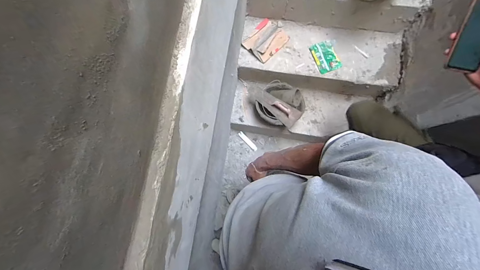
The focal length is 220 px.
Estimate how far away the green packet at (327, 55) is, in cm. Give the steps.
Opposite edges: (318, 42), (331, 71)
True size ≈ 16.2 cm
Size in pixels = sqrt((331 - 318)^2 + (71 - 42)^2) = 32 px
Distance from the camera = focal length * true size / size in pixels = 220 * 16.2 / 32 = 111.4 cm
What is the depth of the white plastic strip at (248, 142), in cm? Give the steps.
Opposite edges: (238, 132), (256, 150)
True size ≈ 17.0 cm
Size in pixels = sqrt((256 - 238)^2 + (150 - 132)^2) = 25 px
Distance from the camera = focal length * true size / size in pixels = 220 * 17.0 / 25 = 149.6 cm
